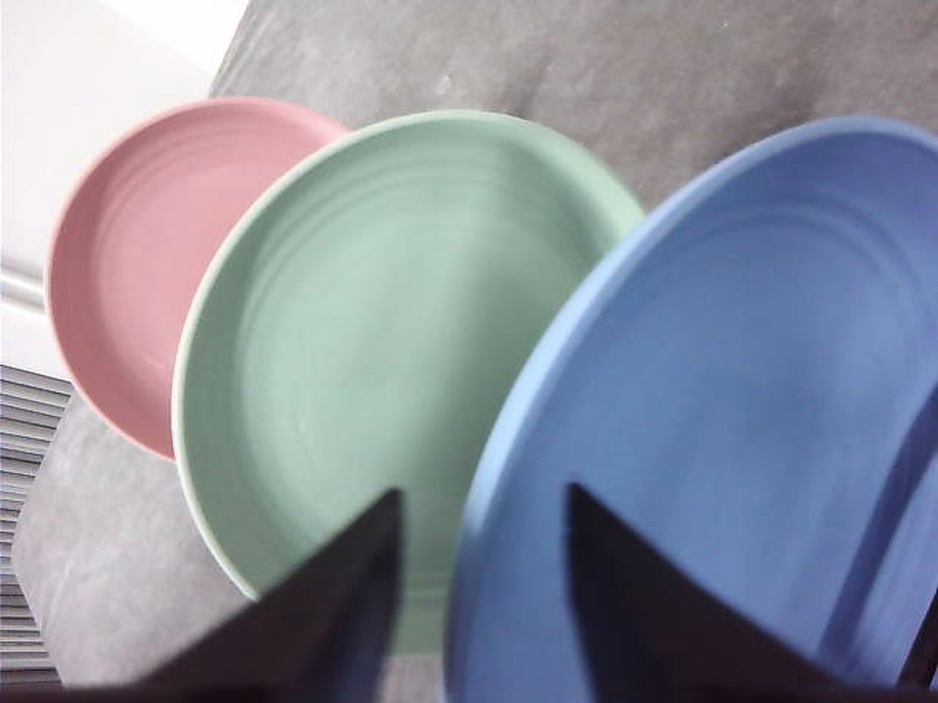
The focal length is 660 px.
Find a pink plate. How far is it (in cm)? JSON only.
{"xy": [148, 216], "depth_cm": 34.2}
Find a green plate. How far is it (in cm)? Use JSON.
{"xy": [370, 314], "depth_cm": 23.8}
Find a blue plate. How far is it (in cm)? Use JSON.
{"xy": [735, 380], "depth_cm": 15.7}
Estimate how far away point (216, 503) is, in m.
0.21
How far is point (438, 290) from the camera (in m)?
0.25
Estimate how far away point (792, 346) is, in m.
0.16
